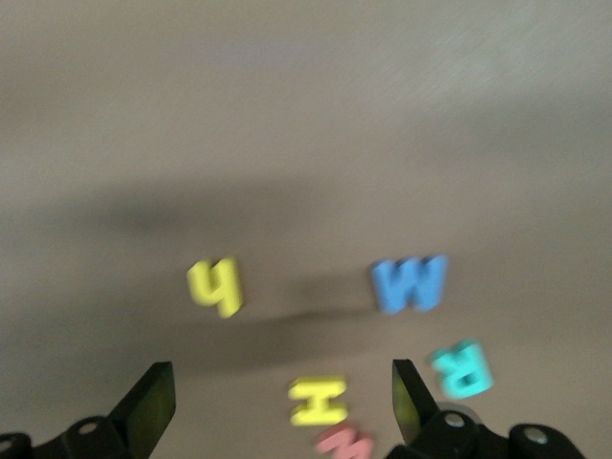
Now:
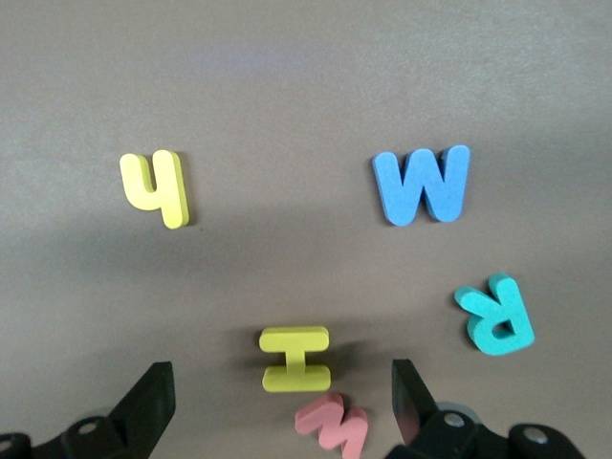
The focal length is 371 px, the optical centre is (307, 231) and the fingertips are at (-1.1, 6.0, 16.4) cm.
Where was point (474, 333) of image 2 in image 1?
[448, 382]
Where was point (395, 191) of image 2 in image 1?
[390, 286]
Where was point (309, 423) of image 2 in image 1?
[328, 444]
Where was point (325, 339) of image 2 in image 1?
[342, 388]
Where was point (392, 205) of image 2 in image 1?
[387, 294]
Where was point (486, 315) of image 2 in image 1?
[456, 369]
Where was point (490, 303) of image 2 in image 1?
[459, 362]
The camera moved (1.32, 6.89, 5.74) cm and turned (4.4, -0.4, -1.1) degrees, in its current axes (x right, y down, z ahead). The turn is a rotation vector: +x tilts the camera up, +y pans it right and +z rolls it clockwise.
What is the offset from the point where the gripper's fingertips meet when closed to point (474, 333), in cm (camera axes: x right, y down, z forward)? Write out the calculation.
Same point in image 1: (448, 382)
Lens distortion: small
Without the rotation = (448, 382) rotated by (-4.4, 0.4, 1.1) degrees = (453, 420)
Disparity in y = 420 - 333 = 87 px
Pixels from centre = 420 - 231 = 189 px
Depth = (focal length * move down - pixels from centre * move ahead) / disparity = (371 * 6.89 - 189 * 5.74) / 87 = (2556.19 - 1084.86) / 87 = 1471.33 / 87 = 16.9 cm
Right of the camera = (x - centre x) * depth / focal length = (474 - 307) * 16.9 / 371 = 7.6 cm
Down from the camera = (y - centre y) * depth / focal length = (333 - 231) * 16.9 / 371 = 4.6 cm
Offset = (right, down, depth) - fingertips = (7.6, 4.6, 16.9) - (-1.1, 6.0, 16.4) = (8.7, -1.4, 0.5) cm
Between the fingers? no
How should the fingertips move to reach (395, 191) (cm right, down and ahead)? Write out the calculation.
Same point in image 1: (390, 286)
Lens distortion: small
Without the rotation = (390, 286) rotated by (-4.4, 0.4, 1.1) degrees = (393, 317)
Disparity in y = 317 - 191 = 126 px
Pixels from centre = 317 - 231 = 86 px
Depth = (focal length * move down - pixels from centre * move ahead) / disparity = (371 * 6.89 - 86 * 5.74) / 126 = (2556.19 - 493.64) / 126 = 2062.55 / 126 = 16.4 cm
Right of the camera = (x - centre x) * depth / focal length = (395 - 307) * 16.4 / 371 = 3.9 cm
Down from the camera = (y - centre y) * depth / focal length = (191 - 231) * 16.4 / 371 = -1.8 cm
Offset = (right, down, depth) - fingertips = (3.9, -1.8, 16.4) - (-1.1, 6.0, 16.4) = (5.0, -7.8, 0.0) cm
Between the fingers? no
